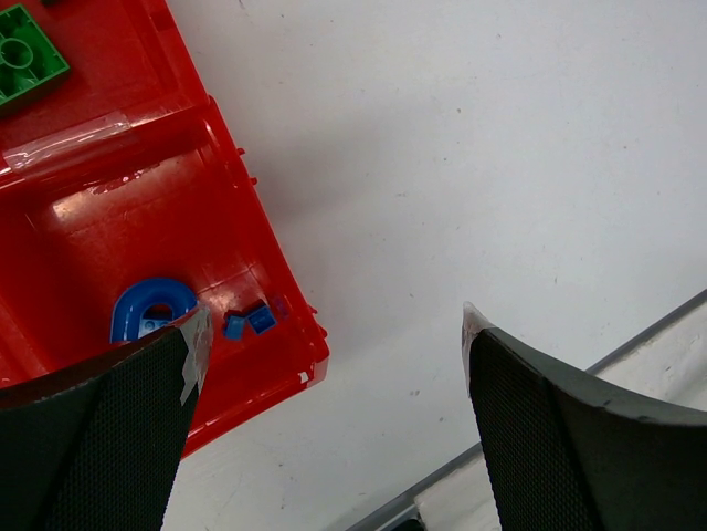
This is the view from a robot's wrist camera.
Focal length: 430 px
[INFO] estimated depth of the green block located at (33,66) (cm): 20.4
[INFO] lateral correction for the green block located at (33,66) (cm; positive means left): 14.7
